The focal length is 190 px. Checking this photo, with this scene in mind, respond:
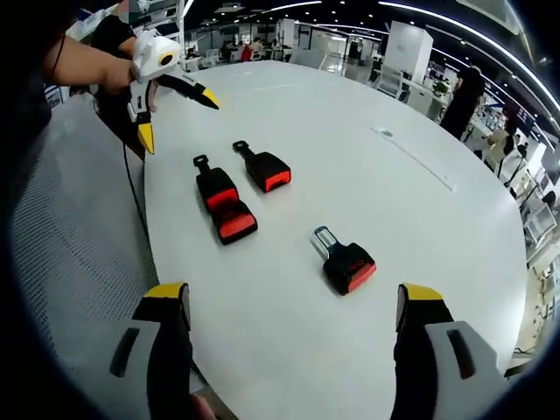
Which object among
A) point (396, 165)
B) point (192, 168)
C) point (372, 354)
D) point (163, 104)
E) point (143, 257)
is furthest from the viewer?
point (163, 104)

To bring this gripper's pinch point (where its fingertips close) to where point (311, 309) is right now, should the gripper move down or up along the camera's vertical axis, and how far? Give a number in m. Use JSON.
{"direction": "down", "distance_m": 0.047}

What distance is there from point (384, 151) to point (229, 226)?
40.4 cm

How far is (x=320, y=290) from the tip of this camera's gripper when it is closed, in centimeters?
8.3

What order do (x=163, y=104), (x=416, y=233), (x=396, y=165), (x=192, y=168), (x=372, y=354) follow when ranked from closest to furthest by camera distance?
(x=372, y=354) < (x=416, y=233) < (x=192, y=168) < (x=396, y=165) < (x=163, y=104)

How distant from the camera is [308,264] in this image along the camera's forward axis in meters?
0.215

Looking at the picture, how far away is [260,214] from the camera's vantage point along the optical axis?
0.258m

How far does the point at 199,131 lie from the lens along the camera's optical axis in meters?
0.402

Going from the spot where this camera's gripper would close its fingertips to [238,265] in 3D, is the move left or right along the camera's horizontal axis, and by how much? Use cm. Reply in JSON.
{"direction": "left", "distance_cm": 6.1}

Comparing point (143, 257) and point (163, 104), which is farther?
point (163, 104)

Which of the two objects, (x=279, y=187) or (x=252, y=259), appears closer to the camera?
(x=252, y=259)

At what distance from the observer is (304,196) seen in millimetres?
285

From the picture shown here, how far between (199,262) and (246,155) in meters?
0.211

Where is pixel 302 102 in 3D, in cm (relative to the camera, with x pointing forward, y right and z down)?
(52.1, 5.1, -34.2)

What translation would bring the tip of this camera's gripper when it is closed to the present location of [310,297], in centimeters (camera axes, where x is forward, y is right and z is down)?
(6.4, 2.3, 3.6)

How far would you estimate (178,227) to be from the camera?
0.762 ft

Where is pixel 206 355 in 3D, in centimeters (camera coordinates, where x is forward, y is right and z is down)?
(13.4, -8.4, 15.3)

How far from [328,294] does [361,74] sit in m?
3.463

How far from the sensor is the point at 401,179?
34.1cm

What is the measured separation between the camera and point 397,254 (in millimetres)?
228

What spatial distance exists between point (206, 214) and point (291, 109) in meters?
0.399

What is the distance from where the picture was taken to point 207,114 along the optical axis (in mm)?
469

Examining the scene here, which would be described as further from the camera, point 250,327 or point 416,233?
point 416,233

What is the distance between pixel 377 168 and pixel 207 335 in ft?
1.345

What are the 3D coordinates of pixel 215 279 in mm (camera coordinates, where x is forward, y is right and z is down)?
(193, -82, 81)

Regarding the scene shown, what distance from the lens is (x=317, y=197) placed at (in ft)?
0.937

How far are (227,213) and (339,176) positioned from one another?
8.16 inches
